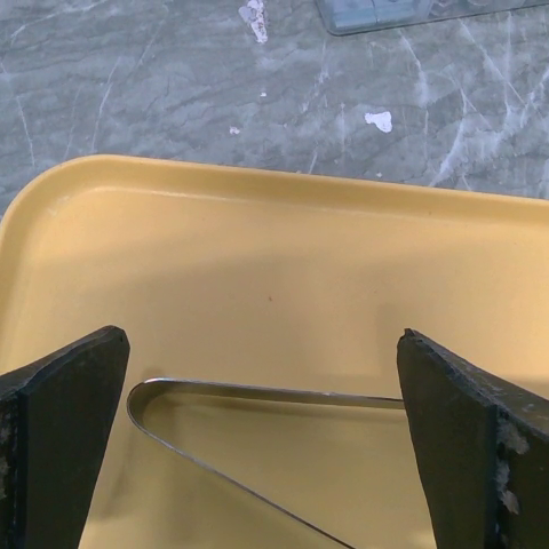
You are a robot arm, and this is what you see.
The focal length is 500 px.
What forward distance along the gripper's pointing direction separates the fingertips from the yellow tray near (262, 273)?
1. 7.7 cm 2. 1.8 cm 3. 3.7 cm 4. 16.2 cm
3
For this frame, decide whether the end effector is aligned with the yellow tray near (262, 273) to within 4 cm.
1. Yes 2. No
1
